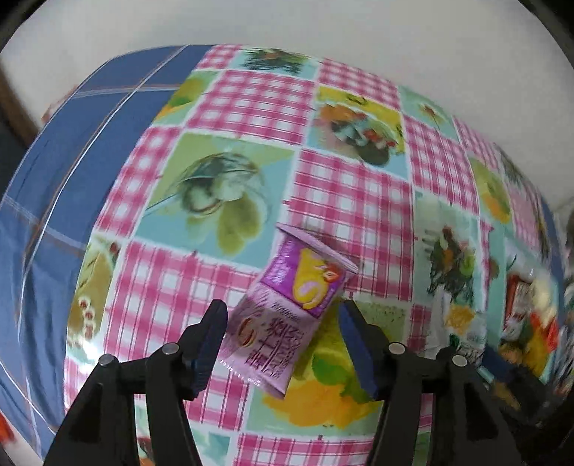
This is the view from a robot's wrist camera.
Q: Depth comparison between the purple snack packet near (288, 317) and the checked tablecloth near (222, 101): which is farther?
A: checked tablecloth
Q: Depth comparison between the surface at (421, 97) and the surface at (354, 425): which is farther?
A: surface at (421, 97)
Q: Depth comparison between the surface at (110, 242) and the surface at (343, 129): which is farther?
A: surface at (343, 129)
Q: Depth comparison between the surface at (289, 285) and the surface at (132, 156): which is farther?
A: surface at (132, 156)
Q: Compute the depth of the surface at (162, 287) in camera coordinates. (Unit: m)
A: 0.150
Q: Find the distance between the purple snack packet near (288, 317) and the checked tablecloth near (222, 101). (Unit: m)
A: 0.233
